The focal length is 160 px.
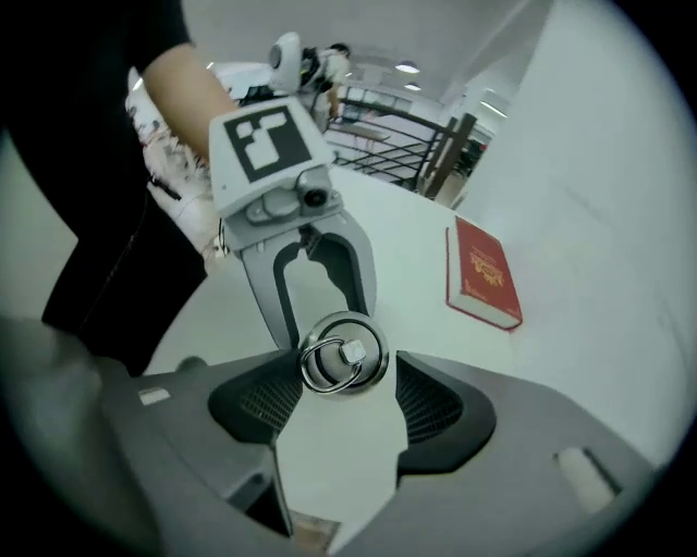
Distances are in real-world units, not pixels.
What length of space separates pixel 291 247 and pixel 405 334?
8.30 inches

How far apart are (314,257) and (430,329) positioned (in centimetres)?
21.9

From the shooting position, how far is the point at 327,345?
9.2 centimetres

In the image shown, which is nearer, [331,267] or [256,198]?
[256,198]

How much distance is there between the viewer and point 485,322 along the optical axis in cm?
26.4

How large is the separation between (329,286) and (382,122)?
249.8 centimetres

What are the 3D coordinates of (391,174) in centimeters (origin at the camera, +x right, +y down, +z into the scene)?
(63.8, -151.3, 223.6)

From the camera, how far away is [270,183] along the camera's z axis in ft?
0.317

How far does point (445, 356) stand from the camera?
22.5cm

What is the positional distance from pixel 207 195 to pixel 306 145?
2.593 metres

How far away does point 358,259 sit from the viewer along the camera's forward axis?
0.147 meters

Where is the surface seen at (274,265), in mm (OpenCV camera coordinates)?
(-59, -6, 123)

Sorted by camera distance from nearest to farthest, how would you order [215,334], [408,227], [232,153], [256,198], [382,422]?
[232,153], [256,198], [382,422], [215,334], [408,227]

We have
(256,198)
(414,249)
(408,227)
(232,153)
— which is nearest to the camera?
(232,153)

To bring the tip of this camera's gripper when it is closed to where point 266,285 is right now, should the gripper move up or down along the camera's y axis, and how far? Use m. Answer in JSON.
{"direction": "up", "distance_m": 0.044}

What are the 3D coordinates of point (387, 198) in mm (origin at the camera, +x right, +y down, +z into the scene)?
(114, -229, 467)

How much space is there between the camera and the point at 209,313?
0.206 meters

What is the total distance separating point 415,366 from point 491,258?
1.320ft

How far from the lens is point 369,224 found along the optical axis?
0.379m

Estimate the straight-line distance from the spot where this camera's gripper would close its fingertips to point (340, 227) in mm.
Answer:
103

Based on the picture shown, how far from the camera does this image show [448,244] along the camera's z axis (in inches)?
14.91

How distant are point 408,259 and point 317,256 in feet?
0.736

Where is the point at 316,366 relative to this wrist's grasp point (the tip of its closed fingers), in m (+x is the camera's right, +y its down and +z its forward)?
(-0.013, 0.002, -0.018)

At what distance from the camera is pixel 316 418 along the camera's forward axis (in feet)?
0.541

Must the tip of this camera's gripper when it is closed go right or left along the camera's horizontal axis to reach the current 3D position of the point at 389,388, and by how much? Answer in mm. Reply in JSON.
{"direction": "right", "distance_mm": 61}

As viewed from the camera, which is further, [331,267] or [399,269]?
[399,269]

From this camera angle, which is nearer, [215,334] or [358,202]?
[215,334]
